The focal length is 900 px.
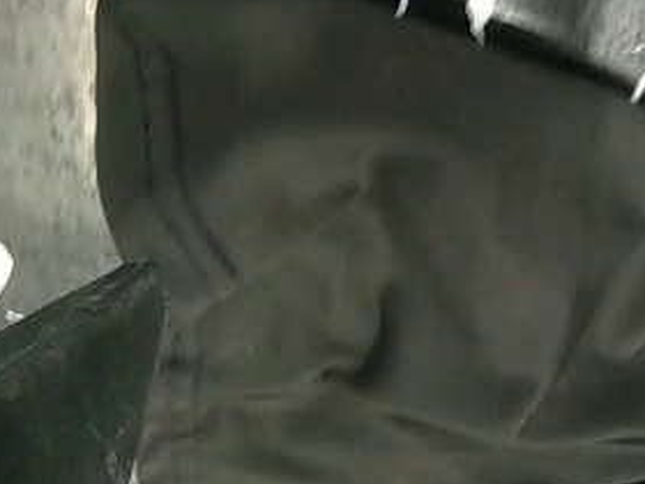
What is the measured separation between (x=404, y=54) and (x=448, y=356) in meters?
0.078

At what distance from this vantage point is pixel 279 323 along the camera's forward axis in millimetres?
217

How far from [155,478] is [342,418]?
5.4 cm

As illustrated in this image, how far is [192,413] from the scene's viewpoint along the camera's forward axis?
236 mm

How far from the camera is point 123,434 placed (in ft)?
0.452

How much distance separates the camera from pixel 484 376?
210mm

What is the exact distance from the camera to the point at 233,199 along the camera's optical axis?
17.2 centimetres

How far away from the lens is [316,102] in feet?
0.548

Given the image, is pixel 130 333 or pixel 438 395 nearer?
pixel 130 333

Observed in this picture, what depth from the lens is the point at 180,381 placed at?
229 millimetres

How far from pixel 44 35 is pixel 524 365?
124mm

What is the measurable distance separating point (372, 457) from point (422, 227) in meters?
0.080

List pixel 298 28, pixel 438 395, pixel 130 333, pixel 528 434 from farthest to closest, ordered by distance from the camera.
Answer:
1. pixel 528 434
2. pixel 438 395
3. pixel 298 28
4. pixel 130 333

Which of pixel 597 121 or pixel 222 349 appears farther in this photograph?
pixel 222 349

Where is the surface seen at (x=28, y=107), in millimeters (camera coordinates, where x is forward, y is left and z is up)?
(182, 57, 27)

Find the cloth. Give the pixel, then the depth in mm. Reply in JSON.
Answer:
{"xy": [429, 303], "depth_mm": 207}

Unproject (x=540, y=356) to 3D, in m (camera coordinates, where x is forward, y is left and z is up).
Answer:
(0.206, -0.051, -0.026)

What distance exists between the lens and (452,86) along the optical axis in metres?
0.168
